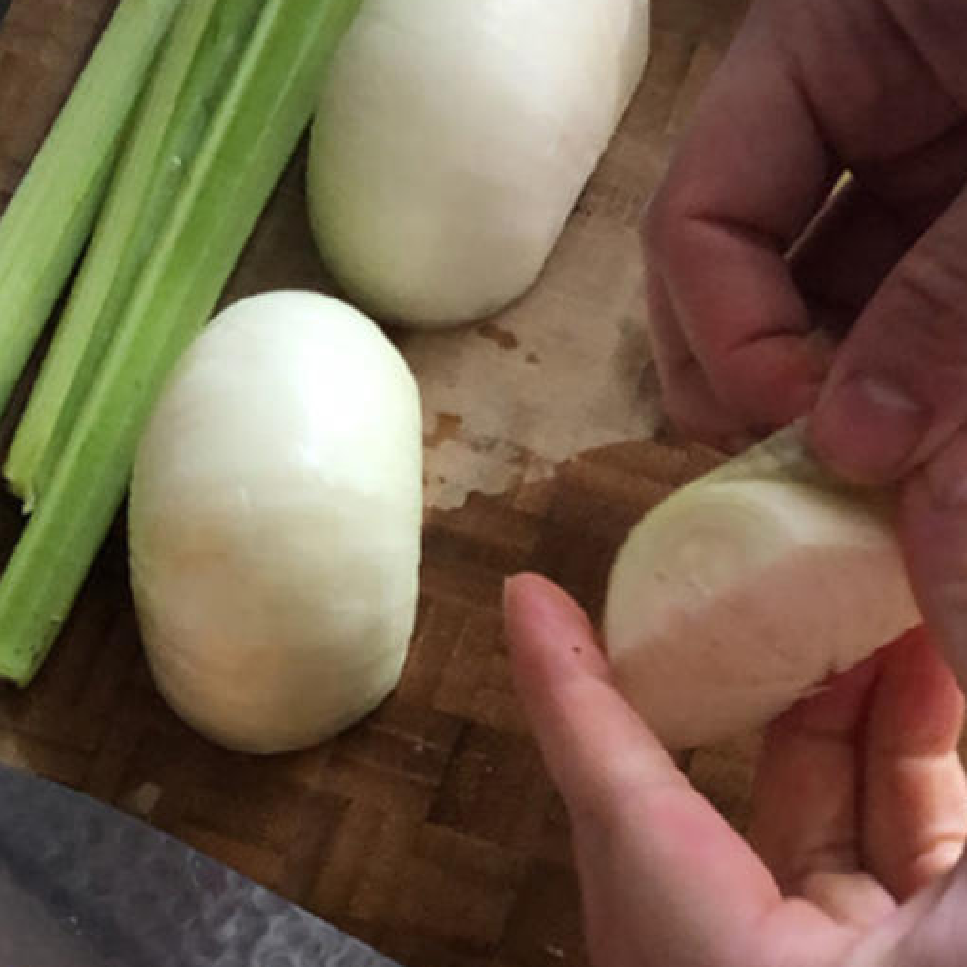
The celery rib located at (x=6, y=304) and the peeled onion located at (x=279, y=521) sit about 11.0 centimetres from each other.
The z-distance from the camera to the peeled onion located at (x=279, y=521) is 56.1 centimetres.
Between the spot at (x=700, y=321) and the spot at (x=756, y=98), the distance is 4.3 centimetres.
The real-world distance between the spot at (x=98, y=718) and the spot at (x=355, y=847) is approximately 6.3 centimetres.
The distance from the camera to the celery rib located at (x=6, y=304) exceeds that to the spot at (x=756, y=98) by 9.2 centimetres.
